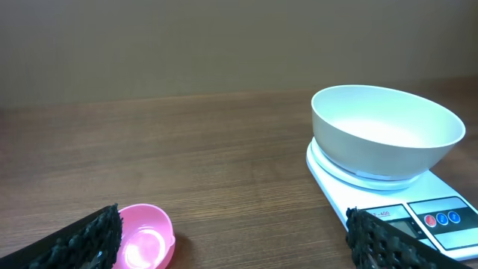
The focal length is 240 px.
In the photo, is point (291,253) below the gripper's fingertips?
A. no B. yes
B
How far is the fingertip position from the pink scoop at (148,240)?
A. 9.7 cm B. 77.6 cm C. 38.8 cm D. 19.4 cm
D
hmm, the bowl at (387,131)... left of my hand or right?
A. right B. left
A
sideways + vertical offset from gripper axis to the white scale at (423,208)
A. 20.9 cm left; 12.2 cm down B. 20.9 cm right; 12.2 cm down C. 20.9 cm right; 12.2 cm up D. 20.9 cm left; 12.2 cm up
B
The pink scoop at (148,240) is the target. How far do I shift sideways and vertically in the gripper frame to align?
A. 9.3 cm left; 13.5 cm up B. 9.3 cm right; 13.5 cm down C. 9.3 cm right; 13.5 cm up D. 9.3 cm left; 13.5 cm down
D
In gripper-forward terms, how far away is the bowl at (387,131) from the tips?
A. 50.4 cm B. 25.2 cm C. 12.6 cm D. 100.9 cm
B
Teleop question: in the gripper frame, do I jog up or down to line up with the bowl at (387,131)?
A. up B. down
B
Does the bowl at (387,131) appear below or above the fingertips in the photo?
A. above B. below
A
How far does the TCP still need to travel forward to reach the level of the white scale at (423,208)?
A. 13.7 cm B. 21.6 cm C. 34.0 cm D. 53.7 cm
A
